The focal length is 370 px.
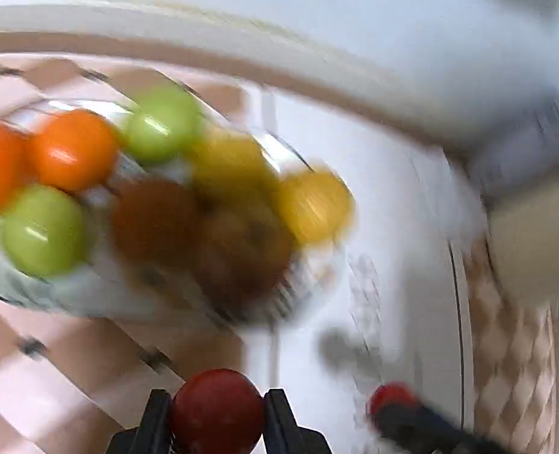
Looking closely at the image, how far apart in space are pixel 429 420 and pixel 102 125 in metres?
0.25

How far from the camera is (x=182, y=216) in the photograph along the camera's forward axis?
8.01 inches

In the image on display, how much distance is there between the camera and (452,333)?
13.67 inches

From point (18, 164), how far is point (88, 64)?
0.17m

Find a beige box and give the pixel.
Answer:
[556,237]

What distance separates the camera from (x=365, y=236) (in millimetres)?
335

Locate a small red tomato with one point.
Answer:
(217, 416)

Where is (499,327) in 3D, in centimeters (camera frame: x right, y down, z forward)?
(28.3, 10.7, 39.5)

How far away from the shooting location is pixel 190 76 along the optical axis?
1.072 feet

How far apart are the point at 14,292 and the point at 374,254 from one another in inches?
11.35

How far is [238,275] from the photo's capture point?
19.9 centimetres

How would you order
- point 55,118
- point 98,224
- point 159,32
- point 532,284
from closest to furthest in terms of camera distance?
point 55,118, point 98,224, point 159,32, point 532,284

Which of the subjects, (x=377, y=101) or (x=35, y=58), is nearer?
(x=35, y=58)

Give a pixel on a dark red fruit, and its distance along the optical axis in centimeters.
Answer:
[243,249], 20.2 centimeters

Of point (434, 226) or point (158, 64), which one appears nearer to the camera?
point (158, 64)

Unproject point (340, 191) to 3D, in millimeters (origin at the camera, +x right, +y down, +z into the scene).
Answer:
(41, -24, 247)

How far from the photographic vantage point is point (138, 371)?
0.21m

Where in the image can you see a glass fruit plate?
(68, 297)

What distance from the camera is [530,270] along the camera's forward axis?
0.37 metres

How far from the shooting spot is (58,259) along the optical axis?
0.565 ft

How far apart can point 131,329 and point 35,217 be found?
9.6 centimetres
